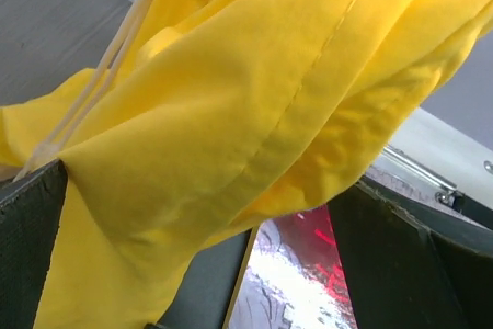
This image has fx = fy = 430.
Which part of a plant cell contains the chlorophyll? The chloroplasts
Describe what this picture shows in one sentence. A piece of yellow cloth with a stitched seam and pale cords hangs between dark gripper fingers, with a shiny red and silver surface visible below it.
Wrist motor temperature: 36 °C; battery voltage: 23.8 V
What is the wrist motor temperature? 36 °C
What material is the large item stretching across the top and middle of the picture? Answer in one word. Fabric
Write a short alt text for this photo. Yellow cloth with pale cords held close to the camera between dark gripper fingers.
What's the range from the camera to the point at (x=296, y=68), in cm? 9.1 cm.
